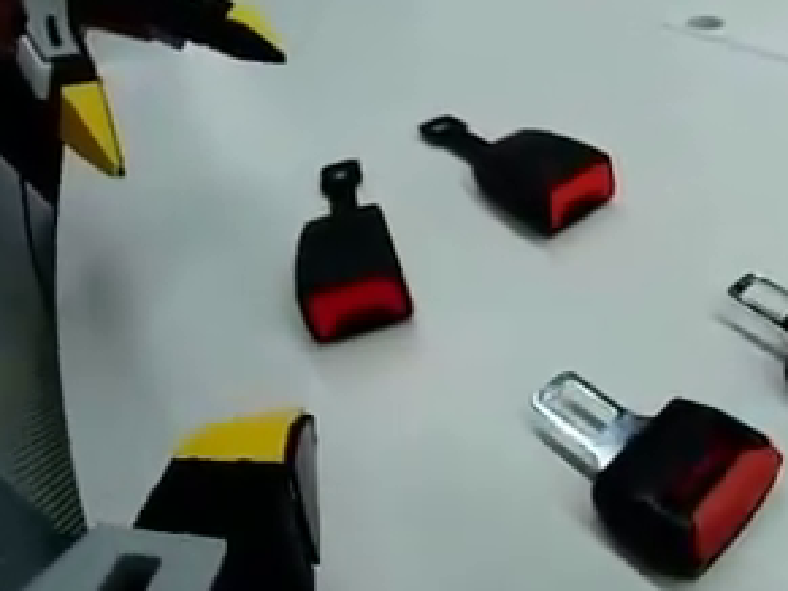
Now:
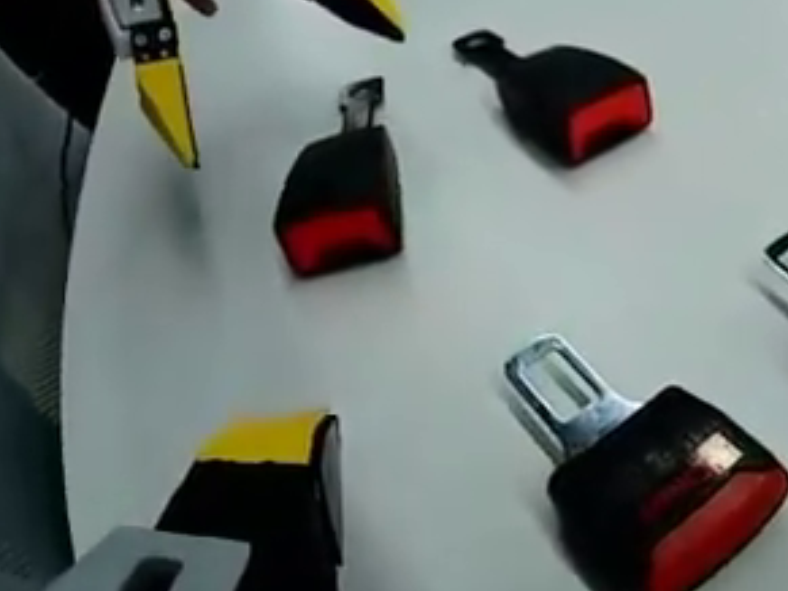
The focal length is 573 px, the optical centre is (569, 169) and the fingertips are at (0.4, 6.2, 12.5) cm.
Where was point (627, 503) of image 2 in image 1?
[653, 495]
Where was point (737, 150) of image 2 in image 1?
[689, 212]
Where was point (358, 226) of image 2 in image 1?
[373, 295]
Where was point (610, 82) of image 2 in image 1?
[580, 162]
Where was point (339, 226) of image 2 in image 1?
[355, 296]
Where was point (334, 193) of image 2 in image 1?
[344, 268]
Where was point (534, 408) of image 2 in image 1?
[563, 431]
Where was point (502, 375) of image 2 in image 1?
[530, 408]
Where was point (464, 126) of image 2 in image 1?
[447, 203]
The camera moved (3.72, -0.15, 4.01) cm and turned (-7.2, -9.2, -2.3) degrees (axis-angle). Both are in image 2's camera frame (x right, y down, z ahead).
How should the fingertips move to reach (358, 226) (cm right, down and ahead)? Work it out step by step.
In image 1: (373, 295)
Lens distortion: small
Corrected for the turn = (373, 295) rotated by (7.2, 9.2, 2.3) degrees = (471, 212)
Parallax in x = 471 - 358 = 113 px
Pixels from centre = 471 - 569 = -98 px
Depth = (focal length * move right - pixels from centre * move ahead) / parallax = (573 * 3.72 - (-98) * 4.01) / 113 = (2131.56 - (-392.98)) / 113 = 2524.54 / 113 = 22.3 cm
Right of the camera ≈ -8.6 cm
Down from the camera ≈ 2.3 cm
From the fingertips = (right, down, depth) - fingertips = (-8.6, 2.3, 22.3) - (0.4, 6.2, 12.5) = (-9.0, -3.9, 9.8) cm
If I closed now, would that point be between the fingertips? no
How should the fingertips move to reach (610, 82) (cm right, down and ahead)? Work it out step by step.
In image 1: (580, 162)
Lens distortion: small
Corrected for the turn = (580, 162) rotated by (7.2, 9.2, 2.3) degrees = (676, 91)
Parallax in x = 676 - 610 = 66 px
Pixels from centre = 676 - 569 = 107 px
Depth = (focal length * move right - pixels from centre * move ahead) / parallax = (573 * 3.72 - 107 * 4.01) / 66 = (2131.56 - 429.07) / 66 = 1702.49 / 66 = 25.8 cm
Right of the camera = (x - centre x) * depth / focal length = (610 - 569) * 25.8 / 573 = 1.8 cm
Down from the camera = (y - centre y) * depth / focal length = (82 - 169) * 25.8 / 573 = -3.9 cm
From the fingertips = (right, down, depth) - fingertips = (1.8, -3.9, 25.8) - (0.4, 6.2, 12.5) = (1.4, -10.1, 13.3) cm
If I closed now, would that point be between the fingertips? no
